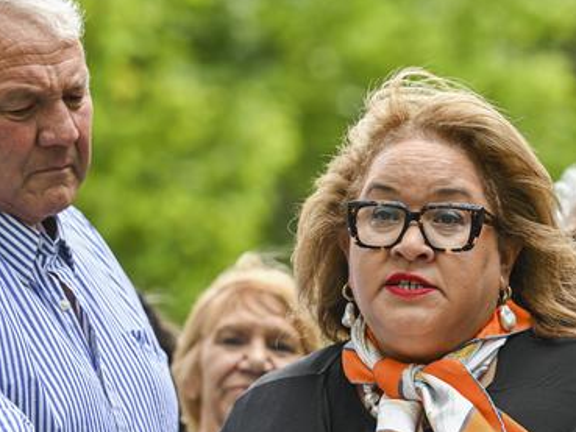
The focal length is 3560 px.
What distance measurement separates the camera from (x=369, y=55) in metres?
35.7

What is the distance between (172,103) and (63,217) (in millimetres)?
17762

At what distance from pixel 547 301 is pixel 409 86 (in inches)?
35.6

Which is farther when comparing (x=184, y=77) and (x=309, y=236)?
(x=184, y=77)

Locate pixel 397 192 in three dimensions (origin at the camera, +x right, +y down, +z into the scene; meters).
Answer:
(0.28, -0.06, 9.03)

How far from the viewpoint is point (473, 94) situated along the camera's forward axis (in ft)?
31.6

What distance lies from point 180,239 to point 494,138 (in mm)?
19923

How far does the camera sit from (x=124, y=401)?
397 inches

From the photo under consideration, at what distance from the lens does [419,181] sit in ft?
29.6

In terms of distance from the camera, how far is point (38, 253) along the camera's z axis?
32.9 ft

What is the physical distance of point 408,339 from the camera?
29.1 ft

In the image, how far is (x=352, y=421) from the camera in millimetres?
9046

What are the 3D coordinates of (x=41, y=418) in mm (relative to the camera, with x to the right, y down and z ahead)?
(-646, 532, 9338)

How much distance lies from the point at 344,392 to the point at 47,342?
902 millimetres

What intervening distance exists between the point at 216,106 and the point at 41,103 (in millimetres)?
20673

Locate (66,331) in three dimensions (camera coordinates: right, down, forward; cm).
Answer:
(-61, 32, 990)

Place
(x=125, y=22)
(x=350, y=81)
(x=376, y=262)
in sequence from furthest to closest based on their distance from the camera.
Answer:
(x=350, y=81) → (x=125, y=22) → (x=376, y=262)

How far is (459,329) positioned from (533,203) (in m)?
0.52

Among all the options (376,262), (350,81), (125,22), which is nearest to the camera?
(376,262)

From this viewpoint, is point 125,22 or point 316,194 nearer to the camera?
point 316,194

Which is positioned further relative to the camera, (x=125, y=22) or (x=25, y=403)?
(x=125, y=22)

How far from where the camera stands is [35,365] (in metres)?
9.44

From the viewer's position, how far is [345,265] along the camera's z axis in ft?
32.2
